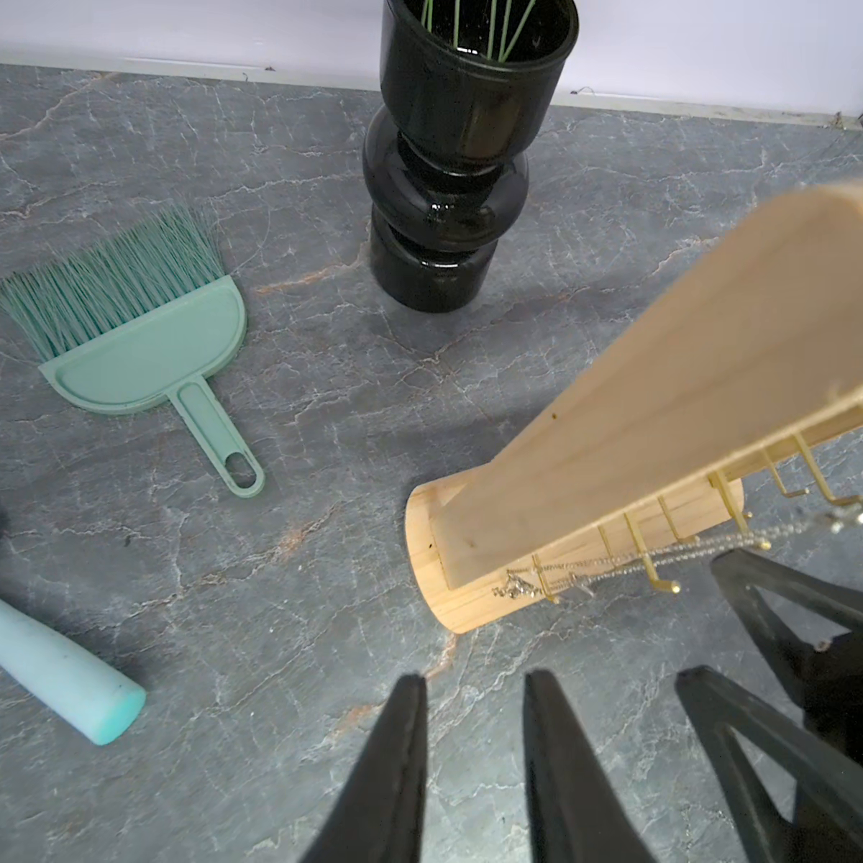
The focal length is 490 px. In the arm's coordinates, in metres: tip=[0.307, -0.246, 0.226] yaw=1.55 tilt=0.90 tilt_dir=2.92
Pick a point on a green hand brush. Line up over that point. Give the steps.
Green hand brush: pixel (134, 329)
Spot straight below the gripper: (380, 664)
Error right in the image ≈ -0.169 m
Error up in the image ≈ 0.184 m
Image right, in the arm's axes = (cos(yaw), sin(yaw)) = (cos(1.55), sin(1.55)) = (0.021, 1.000)
Image up, in the arm's axes = (-sin(yaw), cos(yaw)) = (-1.000, 0.021)
Move = error right × image right + error up × image up = -0.169 × (0.021, 1.000) + 0.184 × (-1.000, 0.021) = (-0.188, -0.165) m
Goal = tip + move = (0.307, -0.246) + (-0.188, -0.165) = (0.119, -0.411) m
Distance to move = √((-0.188)² + (-0.165)²) = 0.250 m
Lined up before the move (within 0.02 m)? 0.250 ≥ 0.02, so no
